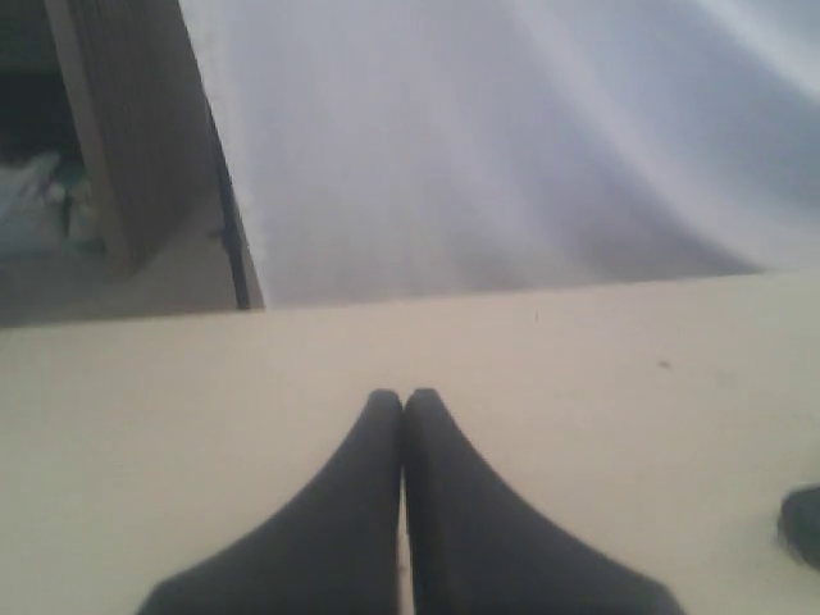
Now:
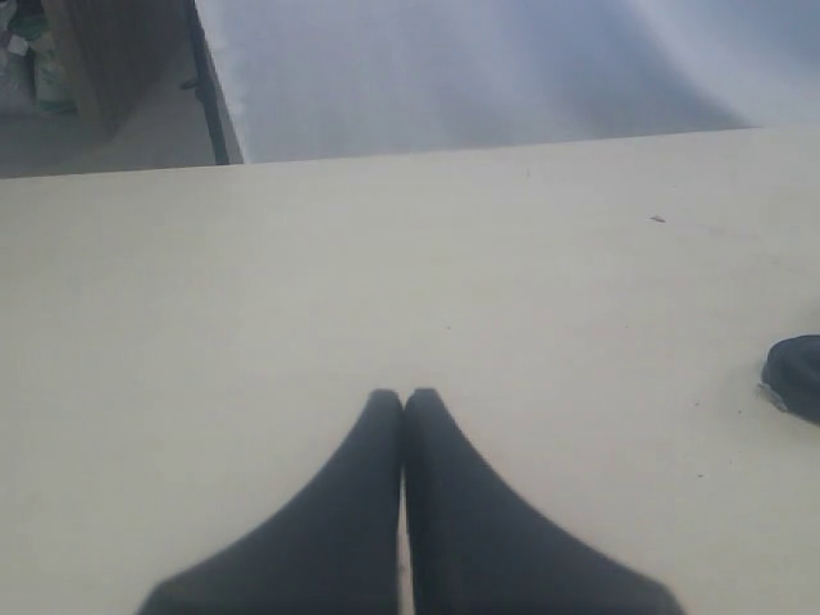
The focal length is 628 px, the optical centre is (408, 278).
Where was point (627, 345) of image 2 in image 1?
[640, 495]
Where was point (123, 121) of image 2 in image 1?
[149, 259]
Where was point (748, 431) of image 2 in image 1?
[766, 588]
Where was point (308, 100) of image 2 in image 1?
[326, 246]
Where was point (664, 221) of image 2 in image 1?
[669, 365]
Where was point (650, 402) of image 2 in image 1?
[666, 558]
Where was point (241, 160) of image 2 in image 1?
[262, 305]
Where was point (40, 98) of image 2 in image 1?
[72, 238]
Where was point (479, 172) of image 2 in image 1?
[489, 316]
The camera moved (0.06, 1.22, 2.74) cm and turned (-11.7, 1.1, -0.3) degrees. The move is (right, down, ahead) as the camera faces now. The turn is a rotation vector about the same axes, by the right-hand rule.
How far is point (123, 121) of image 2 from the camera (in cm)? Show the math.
Match in image 1: (149, 259)
Lens distortion: small
Corrected for the turn = (149, 259) rotated by (11.7, -1.1, 0.3) degrees = (128, 126)
Disparity in x = 128 - 123 = 5 px, too small to triangulate
Estimated depth ~ 262.9 cm
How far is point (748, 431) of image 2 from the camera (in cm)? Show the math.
Match in image 1: (766, 588)
Lens distortion: small
Corrected for the turn = (766, 588) rotated by (11.7, -1.1, 0.3) degrees = (724, 441)
Disparity in x = 724 - 748 = -24 px
Pixels from centre = 724 - 408 = 316 px
Depth = (focal length * move right - pixels from centre * move ahead) / disparity = (628 * 0.06 - 316 * 2.74) / (-24) = (37.68 - 865.84) / (-24) = -828.16 / (-24) = 34.5 cm
